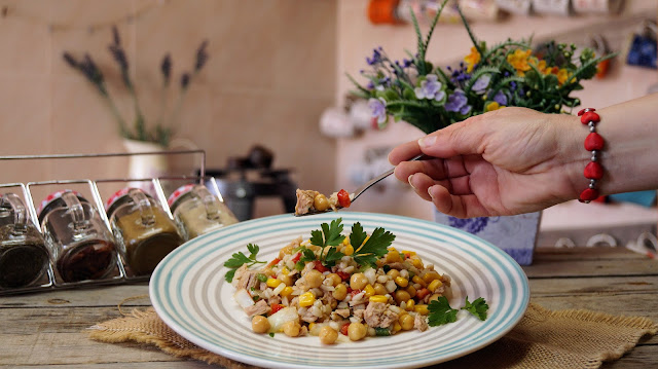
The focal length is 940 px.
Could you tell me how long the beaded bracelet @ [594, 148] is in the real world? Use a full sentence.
The actual length of the beaded bracelet @ [594, 148] is close to 6.3 centimetres.
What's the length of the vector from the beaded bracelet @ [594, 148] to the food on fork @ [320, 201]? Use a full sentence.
The distance separating the beaded bracelet @ [594, 148] and the food on fork @ [320, 201] is roughly 19.5 centimetres.
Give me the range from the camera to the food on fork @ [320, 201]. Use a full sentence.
The depth of the food on fork @ [320, 201] is 67.7 centimetres.
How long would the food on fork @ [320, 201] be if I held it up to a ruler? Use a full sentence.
Tip to tip, the food on fork @ [320, 201] measures about 4.0 centimetres.
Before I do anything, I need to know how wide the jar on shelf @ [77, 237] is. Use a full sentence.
The jar on shelf @ [77, 237] is roughly 4.6 centimetres across.
